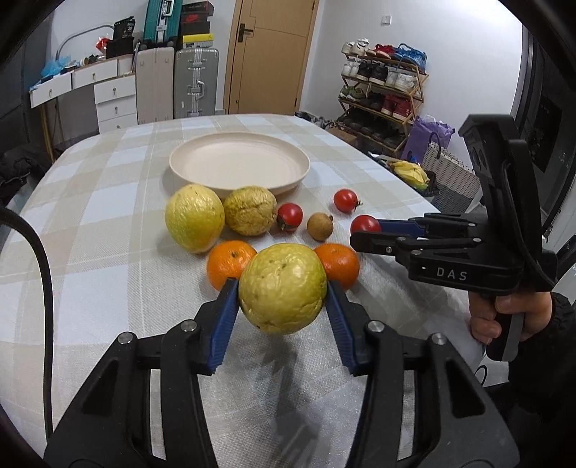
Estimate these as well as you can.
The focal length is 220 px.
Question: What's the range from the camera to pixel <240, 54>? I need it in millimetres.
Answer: It's 1952 millimetres away.

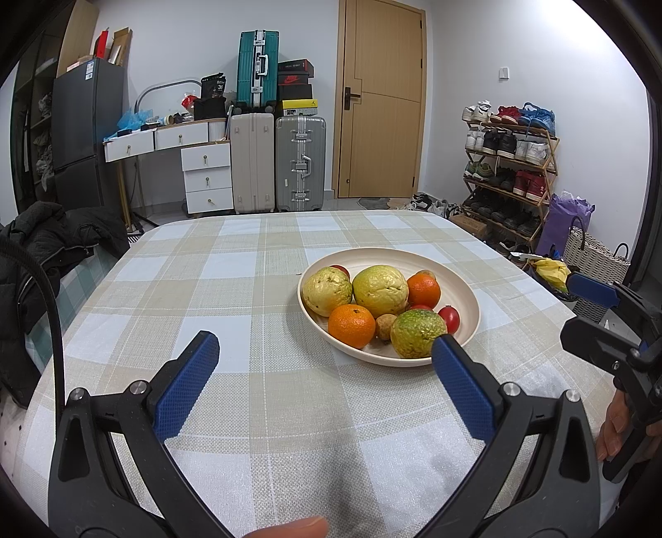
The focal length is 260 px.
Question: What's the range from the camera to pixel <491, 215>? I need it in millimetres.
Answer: It's 1578 millimetres away.

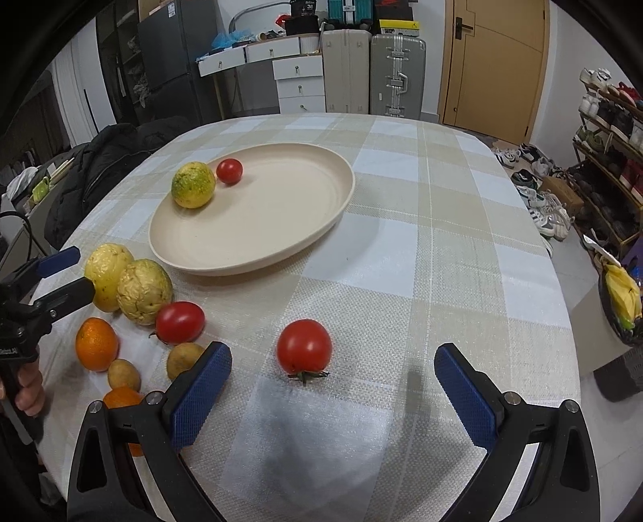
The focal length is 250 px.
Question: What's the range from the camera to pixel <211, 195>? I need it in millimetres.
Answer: It's 224 millimetres away.

